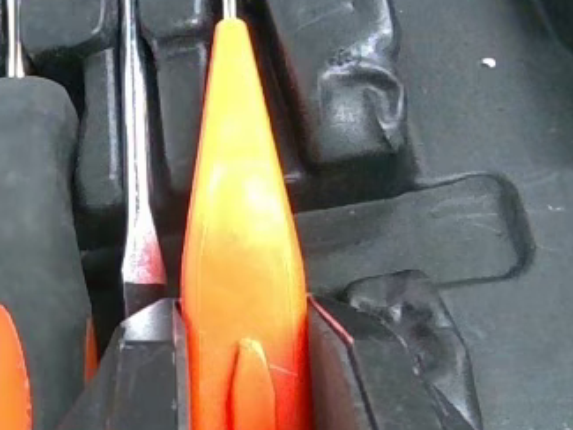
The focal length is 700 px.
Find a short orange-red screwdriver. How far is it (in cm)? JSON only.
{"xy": [242, 215], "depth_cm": 9.5}
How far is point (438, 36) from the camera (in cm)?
13.0
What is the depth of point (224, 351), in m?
0.09
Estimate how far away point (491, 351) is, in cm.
10.6
